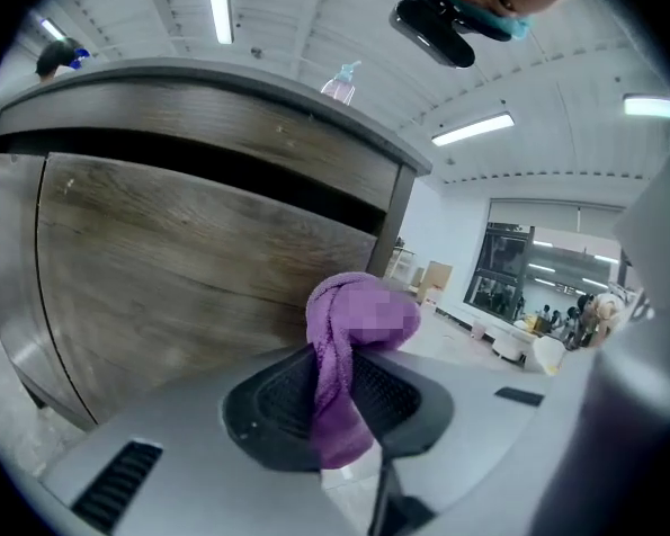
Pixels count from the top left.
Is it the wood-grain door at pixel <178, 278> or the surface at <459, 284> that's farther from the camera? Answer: the surface at <459, 284>
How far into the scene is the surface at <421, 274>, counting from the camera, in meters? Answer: 3.816 m
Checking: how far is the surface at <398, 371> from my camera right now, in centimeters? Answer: 6.4 cm
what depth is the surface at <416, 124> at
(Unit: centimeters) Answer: 195.4 cm
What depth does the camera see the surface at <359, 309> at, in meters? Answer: 0.098 m
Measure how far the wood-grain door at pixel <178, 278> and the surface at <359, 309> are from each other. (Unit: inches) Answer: 5.1 in
